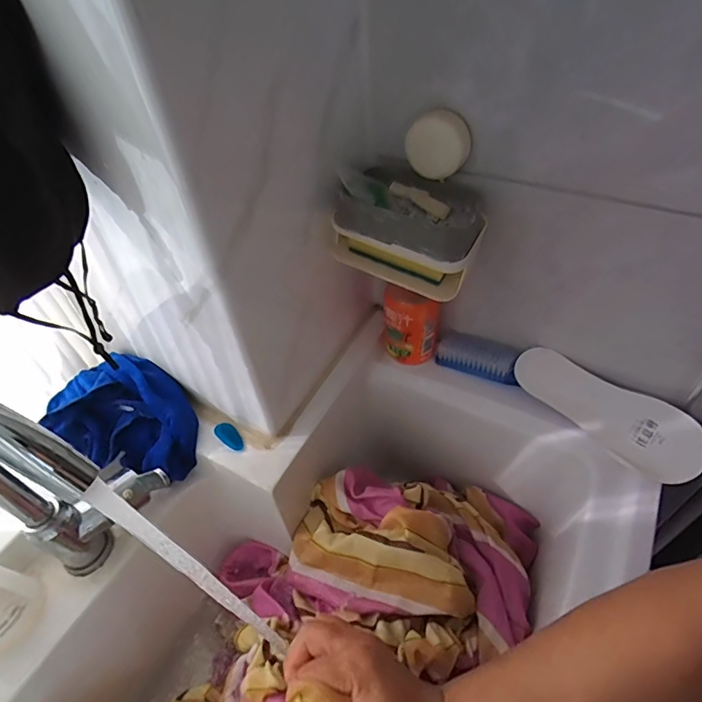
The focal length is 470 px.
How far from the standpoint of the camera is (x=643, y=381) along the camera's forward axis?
0.49 m

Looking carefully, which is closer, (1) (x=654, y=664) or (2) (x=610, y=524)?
(1) (x=654, y=664)

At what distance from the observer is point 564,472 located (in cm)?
52.7

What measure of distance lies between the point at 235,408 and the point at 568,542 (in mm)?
358

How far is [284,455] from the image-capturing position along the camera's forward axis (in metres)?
0.48

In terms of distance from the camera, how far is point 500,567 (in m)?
0.47

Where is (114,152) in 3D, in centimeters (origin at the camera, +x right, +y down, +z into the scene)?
(-15.4, -13.0, 30.9)

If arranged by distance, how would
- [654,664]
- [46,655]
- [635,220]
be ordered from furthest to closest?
[46,655]
[635,220]
[654,664]

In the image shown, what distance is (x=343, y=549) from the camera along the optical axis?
454 mm

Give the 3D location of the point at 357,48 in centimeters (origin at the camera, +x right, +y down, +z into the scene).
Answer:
(0.6, -27.0, 42.3)

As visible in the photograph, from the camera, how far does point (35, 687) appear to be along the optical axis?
0.41 m

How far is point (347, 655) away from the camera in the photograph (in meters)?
0.32

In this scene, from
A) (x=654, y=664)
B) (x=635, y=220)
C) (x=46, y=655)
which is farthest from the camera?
(x=46, y=655)

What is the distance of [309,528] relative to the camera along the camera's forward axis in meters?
0.51

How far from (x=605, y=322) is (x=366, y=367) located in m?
0.27

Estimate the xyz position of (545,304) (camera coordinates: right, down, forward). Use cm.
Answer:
(20.2, -4.9, 49.2)

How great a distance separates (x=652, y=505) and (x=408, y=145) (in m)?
0.40

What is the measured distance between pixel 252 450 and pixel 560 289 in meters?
0.35

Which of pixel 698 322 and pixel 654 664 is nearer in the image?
pixel 654 664

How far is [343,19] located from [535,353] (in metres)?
0.38

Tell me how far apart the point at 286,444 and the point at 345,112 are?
33.9cm

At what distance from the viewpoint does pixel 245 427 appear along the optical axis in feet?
1.67

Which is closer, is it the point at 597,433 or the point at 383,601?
the point at 383,601
